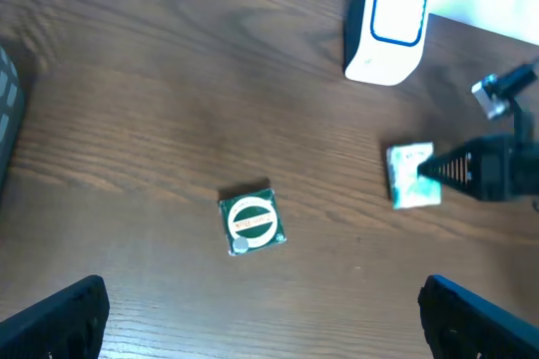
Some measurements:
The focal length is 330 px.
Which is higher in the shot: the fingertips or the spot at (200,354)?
The fingertips are higher in the shot.
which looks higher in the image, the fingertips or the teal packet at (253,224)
The teal packet at (253,224) is higher in the image.
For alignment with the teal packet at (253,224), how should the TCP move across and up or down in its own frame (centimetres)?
The in-plane displacement from the gripper axis to the teal packet at (253,224) amounts to 0.9 centimetres left and 13.2 centimetres down.
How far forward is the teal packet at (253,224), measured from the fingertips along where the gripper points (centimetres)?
The gripper's remaining advance to be level with the teal packet at (253,224) is 23.2 centimetres.
